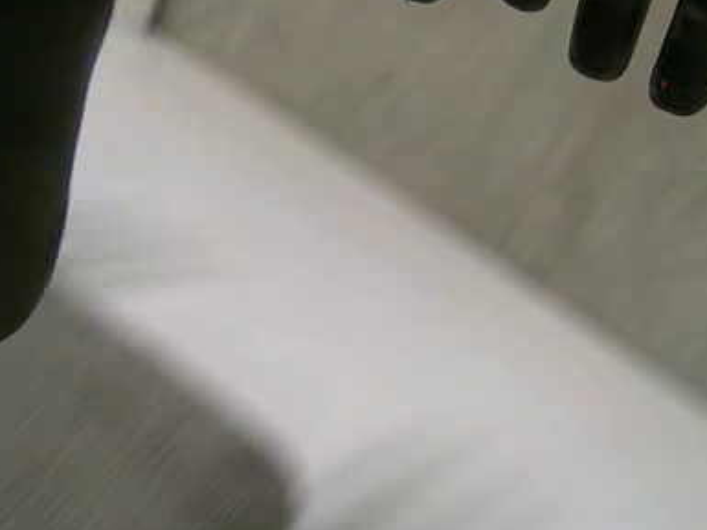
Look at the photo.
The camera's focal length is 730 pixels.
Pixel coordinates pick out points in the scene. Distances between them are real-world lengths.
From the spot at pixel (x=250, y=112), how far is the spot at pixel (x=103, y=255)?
395 mm

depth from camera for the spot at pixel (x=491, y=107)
695 mm

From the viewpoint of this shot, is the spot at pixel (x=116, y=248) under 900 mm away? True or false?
true

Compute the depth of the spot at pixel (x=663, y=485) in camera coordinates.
487 mm

